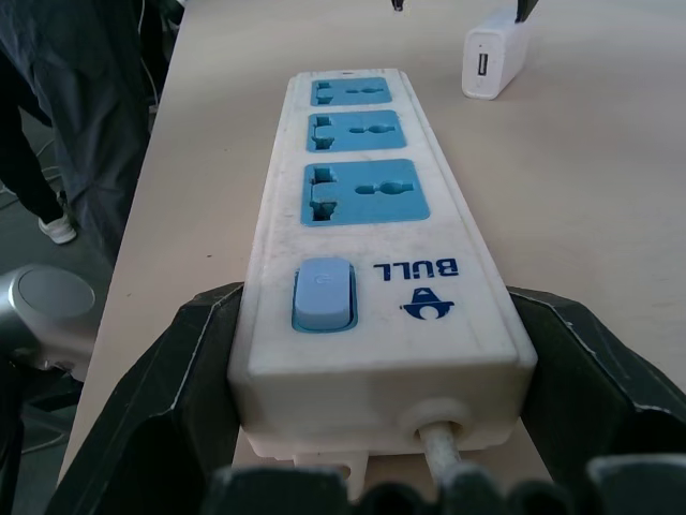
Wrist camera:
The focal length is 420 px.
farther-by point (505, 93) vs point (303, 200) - 11.7 centimeters
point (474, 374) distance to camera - 7.2 centimeters
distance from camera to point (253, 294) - 8.5 centimeters
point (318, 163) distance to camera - 12.7 centimeters
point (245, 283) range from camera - 8.8 centimeters
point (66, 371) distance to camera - 34.9 centimeters
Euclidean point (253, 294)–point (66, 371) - 34.8 centimeters
